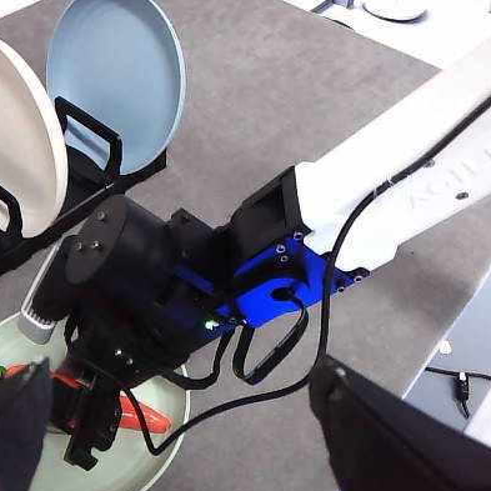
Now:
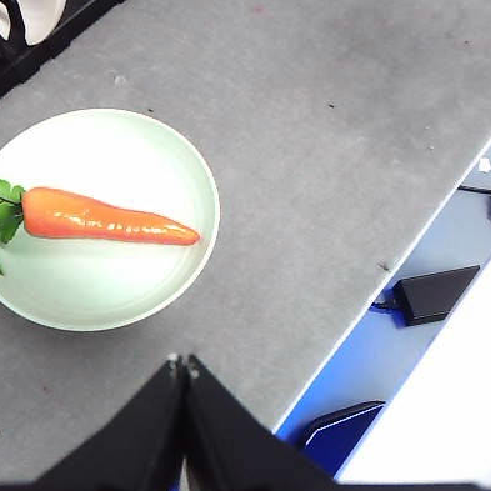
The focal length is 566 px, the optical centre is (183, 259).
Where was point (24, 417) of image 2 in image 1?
out of view
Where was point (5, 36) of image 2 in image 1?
[3, 228]
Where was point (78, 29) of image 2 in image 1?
[68, 225]
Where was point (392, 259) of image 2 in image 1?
hidden
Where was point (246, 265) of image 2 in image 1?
[215, 457]
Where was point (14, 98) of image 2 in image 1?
[4, 282]
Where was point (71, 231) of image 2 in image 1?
hidden
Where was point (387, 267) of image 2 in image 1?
hidden
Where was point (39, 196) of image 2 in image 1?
hidden
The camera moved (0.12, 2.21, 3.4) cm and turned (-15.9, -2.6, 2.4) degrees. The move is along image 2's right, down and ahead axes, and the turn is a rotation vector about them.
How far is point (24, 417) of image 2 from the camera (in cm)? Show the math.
Same point in image 1: out of view, so can't triangulate
Depth by eye ≈ 41.5 cm
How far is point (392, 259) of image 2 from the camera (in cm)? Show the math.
Same point in image 1: hidden, so can't triangulate
Depth by eye ≈ 45.7 cm
